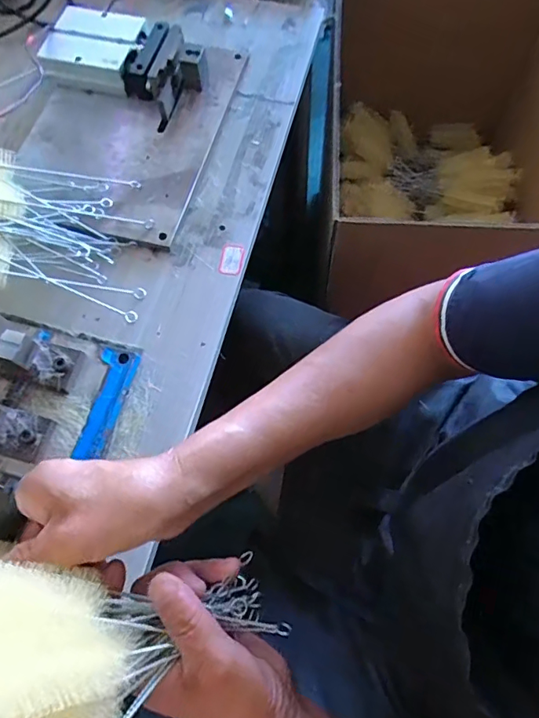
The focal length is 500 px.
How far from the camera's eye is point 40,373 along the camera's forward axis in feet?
1.50

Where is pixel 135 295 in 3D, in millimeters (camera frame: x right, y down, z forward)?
(-144, -68, 537)

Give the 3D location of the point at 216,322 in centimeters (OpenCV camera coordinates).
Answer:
(-5.6, -3.9, 52.6)

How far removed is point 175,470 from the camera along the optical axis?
0.31 meters

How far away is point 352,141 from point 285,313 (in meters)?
0.63

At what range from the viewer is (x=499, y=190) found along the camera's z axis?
1040 millimetres

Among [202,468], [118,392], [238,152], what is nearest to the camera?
[202,468]

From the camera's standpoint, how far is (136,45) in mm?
630

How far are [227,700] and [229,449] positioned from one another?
0.15 m

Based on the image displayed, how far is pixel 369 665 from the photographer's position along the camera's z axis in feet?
1.56

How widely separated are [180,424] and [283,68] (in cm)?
48.8

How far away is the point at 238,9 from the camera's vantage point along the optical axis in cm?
69.8

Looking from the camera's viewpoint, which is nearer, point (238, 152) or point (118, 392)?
point (118, 392)

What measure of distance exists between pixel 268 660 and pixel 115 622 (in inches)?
4.74

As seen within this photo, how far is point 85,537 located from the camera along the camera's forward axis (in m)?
0.29

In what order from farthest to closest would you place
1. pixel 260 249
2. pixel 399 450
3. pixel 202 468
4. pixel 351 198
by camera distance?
pixel 260 249
pixel 351 198
pixel 399 450
pixel 202 468

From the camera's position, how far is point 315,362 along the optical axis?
36.6 cm

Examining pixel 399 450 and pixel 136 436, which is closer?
pixel 136 436

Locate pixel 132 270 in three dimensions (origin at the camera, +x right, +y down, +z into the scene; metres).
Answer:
(-0.150, -0.097, 0.548)

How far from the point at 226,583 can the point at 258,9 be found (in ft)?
2.38

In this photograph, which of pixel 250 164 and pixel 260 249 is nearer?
pixel 250 164

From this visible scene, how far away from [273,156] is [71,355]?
332 millimetres

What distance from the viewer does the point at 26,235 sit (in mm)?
530
